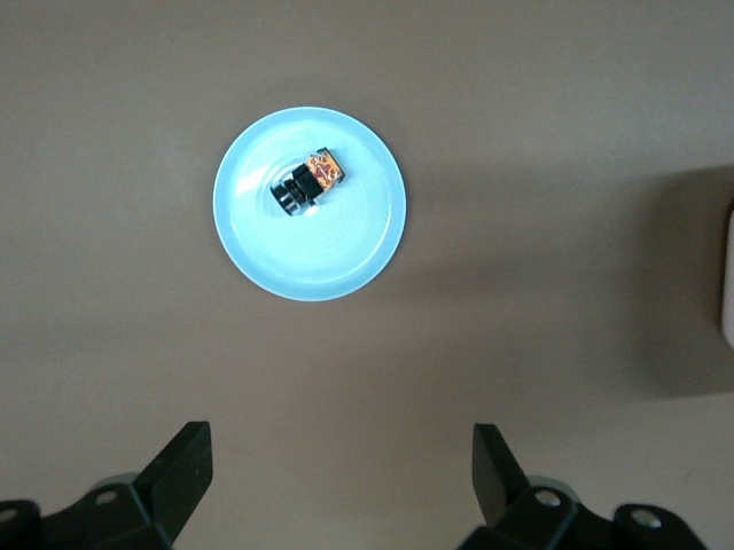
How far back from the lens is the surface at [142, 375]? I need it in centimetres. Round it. 47 cm
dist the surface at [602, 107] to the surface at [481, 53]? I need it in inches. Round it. 5 in
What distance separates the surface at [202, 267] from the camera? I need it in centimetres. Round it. 45 cm
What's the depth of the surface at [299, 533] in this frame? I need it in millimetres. 527 mm
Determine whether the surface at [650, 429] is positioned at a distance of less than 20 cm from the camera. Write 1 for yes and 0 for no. 0
